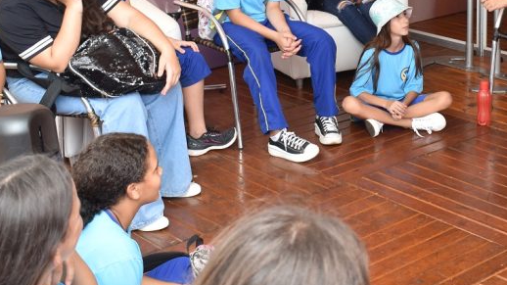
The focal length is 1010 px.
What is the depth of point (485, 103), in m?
5.629
